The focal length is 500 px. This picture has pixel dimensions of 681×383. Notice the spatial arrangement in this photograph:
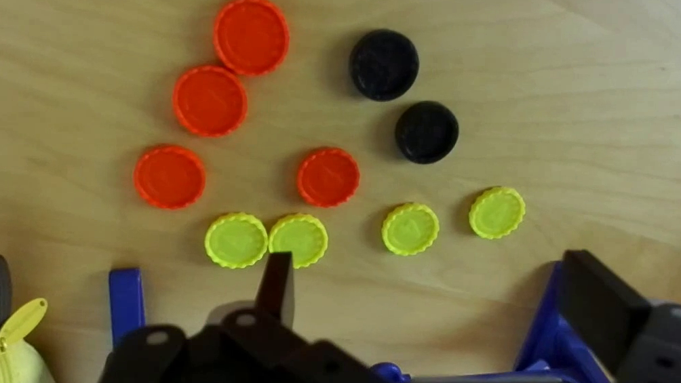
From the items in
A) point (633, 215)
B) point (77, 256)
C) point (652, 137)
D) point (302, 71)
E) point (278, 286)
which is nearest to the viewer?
point (278, 286)

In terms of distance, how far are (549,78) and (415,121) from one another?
0.073m

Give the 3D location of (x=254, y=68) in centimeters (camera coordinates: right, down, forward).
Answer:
(-3.7, -5.4, 21.7)

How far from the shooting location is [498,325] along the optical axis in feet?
1.103

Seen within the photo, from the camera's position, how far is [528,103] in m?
0.259

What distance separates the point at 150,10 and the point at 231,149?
69 mm

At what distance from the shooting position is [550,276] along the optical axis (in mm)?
323

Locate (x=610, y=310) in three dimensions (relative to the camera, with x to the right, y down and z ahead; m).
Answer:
(0.071, 0.031, 0.131)

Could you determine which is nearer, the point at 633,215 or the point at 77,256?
the point at 77,256

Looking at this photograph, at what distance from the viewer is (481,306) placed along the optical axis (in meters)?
0.324

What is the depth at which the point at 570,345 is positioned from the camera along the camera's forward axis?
318 millimetres

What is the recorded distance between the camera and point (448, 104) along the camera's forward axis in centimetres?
25.0

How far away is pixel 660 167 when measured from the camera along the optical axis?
298mm

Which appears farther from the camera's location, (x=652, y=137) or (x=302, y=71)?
(x=652, y=137)

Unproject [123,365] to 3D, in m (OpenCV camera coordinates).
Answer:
(-0.043, 0.035, 0.098)

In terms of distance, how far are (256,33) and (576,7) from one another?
0.152 meters

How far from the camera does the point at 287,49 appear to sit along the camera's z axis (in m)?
0.222

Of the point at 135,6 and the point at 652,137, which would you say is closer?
the point at 135,6

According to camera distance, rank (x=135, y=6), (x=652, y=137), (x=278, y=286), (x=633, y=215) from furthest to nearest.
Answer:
(x=633, y=215) > (x=652, y=137) > (x=135, y=6) > (x=278, y=286)

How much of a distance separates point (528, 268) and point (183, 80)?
234 mm

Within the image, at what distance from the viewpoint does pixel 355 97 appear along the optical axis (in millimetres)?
239

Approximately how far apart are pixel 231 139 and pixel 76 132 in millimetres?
67

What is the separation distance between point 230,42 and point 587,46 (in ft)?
0.570
